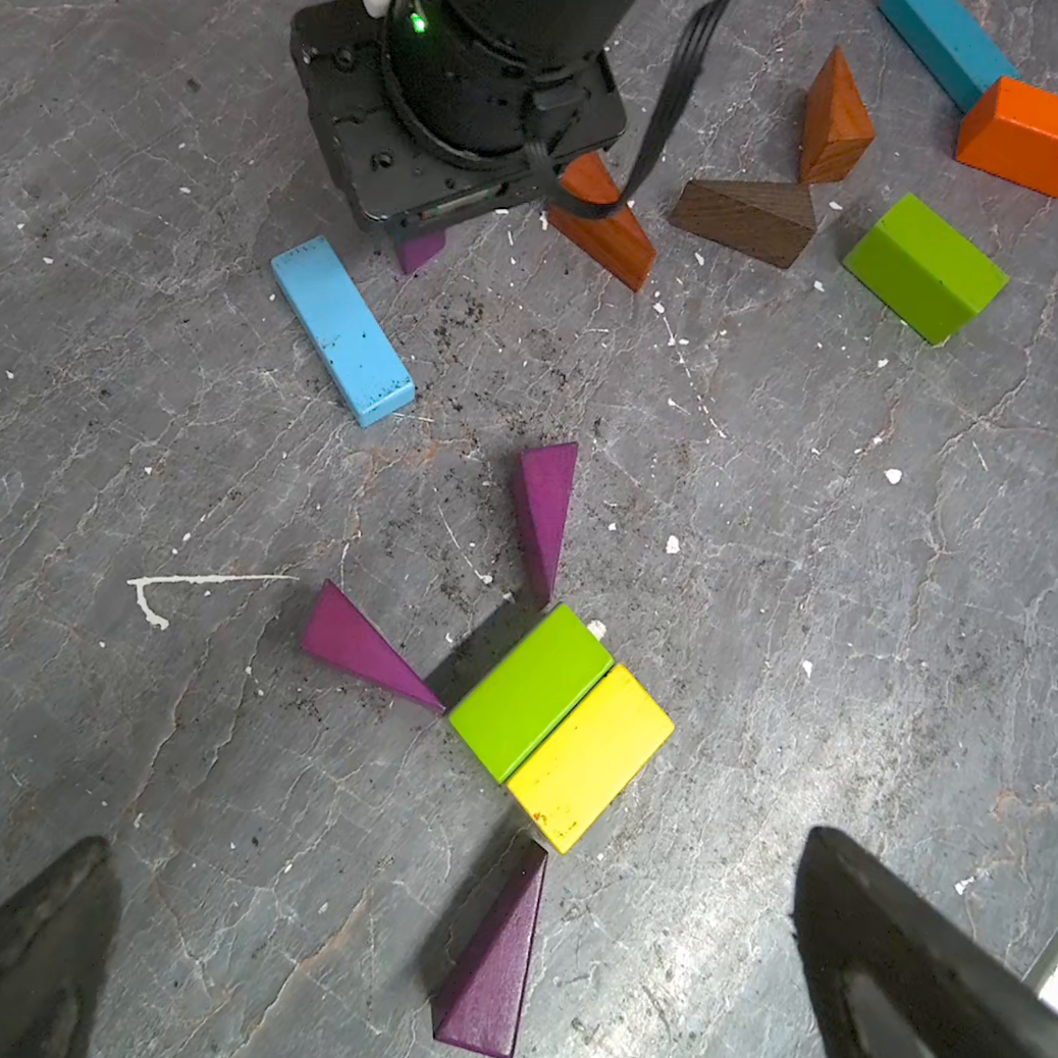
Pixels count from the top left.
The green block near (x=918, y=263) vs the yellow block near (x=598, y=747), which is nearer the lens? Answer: the yellow block
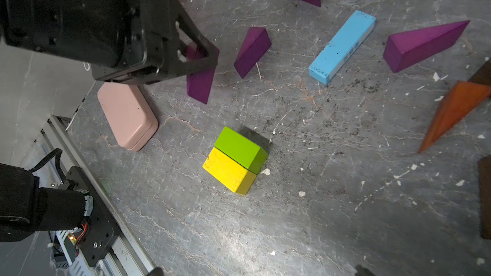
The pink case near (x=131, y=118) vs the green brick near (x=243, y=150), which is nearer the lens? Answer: the green brick
